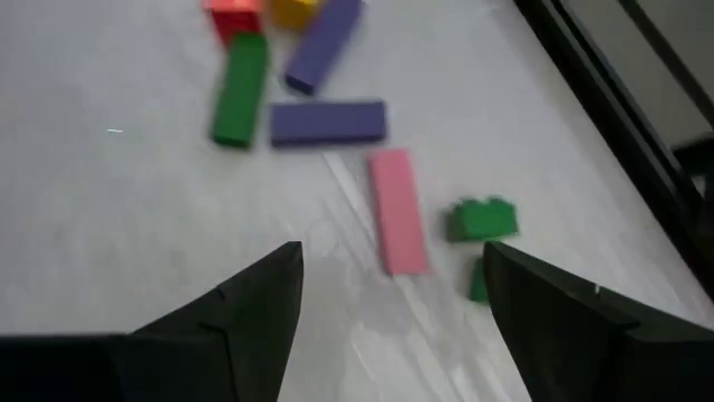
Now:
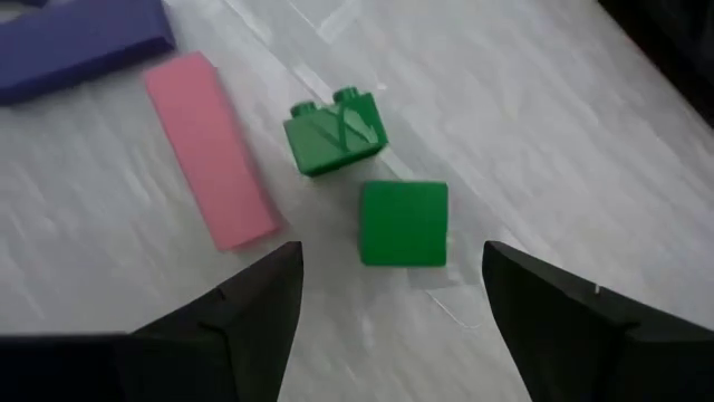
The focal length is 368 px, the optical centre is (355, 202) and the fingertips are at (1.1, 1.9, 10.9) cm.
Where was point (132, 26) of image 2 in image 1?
[367, 124]
